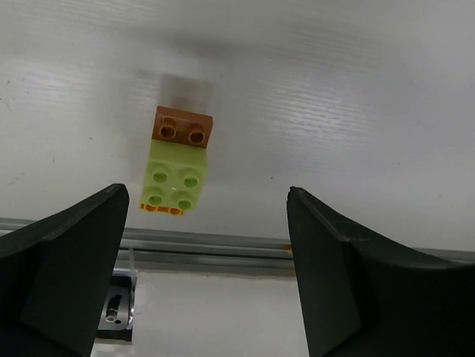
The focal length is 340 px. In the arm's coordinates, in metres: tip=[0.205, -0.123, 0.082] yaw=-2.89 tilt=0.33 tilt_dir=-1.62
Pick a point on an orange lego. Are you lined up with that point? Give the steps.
Orange lego: at (176, 125)
Where the gripper would land: (198, 148)
Error right in the image ~ -0.012 m
Error up in the image ~ 0.010 m
Image right, in the arm's axes = (cos(yaw), sin(yaw)) = (cos(-2.89), sin(-2.89)) = (-0.969, -0.249)
Image up, in the arm's axes = (-sin(yaw), cos(yaw)) = (0.249, -0.969)
Move = error right * image right + error up * image up = -0.012 * (-0.969, -0.249) + 0.010 * (0.249, -0.969) = (0.014, -0.007) m
New position = tip + move = (0.205, -0.123) + (0.014, -0.007) = (0.219, -0.130) m
Distance to move = sqrt(0.014**2 + (-0.007)**2) = 0.016 m
Lined up (within 0.02 m)? 0.016 < 0.02, so yes
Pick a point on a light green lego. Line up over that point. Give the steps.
Light green lego: at (176, 173)
Where the gripper would land: (198, 148)
Error right in the image ~ -0.013 m
Error up in the image ~ -0.009 m
Image right, in the arm's axes = (cos(yaw), sin(yaw)) = (cos(-2.89), sin(-2.89)) = (-0.969, -0.249)
Image up, in the arm's axes = (-sin(yaw), cos(yaw)) = (0.249, -0.969)
Move = error right * image right + error up * image up = -0.013 * (-0.969, -0.249) + (-0.009) * (0.249, -0.969) = (0.010, 0.012) m
New position = tip + move = (0.205, -0.123) + (0.010, 0.012) = (0.215, -0.111) m
Distance to move = sqrt(0.010**2 + 0.012**2) = 0.016 m
Lined up to begin with (within 0.02 m)? 0.016 < 0.02, so yes
